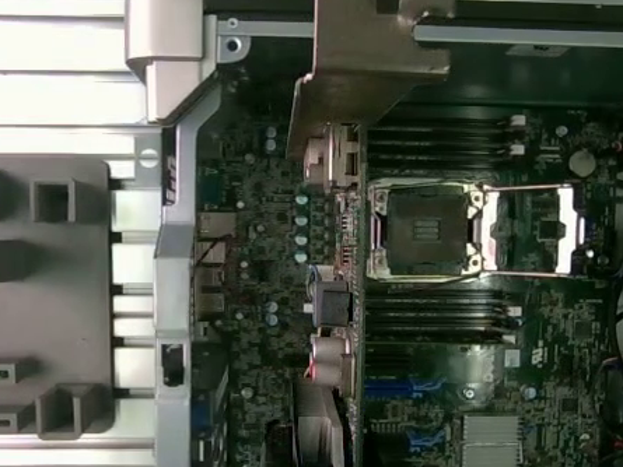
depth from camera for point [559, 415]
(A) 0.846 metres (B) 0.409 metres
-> (B)
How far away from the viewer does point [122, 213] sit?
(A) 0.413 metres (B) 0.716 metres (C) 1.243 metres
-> (A)
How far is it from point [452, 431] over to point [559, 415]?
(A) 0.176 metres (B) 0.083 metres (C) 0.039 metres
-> (B)
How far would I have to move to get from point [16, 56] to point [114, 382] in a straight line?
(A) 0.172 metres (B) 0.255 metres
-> (B)
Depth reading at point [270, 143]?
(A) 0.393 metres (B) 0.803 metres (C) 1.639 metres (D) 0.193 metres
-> (A)
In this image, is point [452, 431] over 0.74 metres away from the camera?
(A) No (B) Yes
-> (A)
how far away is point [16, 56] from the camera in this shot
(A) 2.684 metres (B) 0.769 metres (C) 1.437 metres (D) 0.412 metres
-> (D)
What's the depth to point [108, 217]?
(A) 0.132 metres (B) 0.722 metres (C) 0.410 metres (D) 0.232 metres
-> (C)
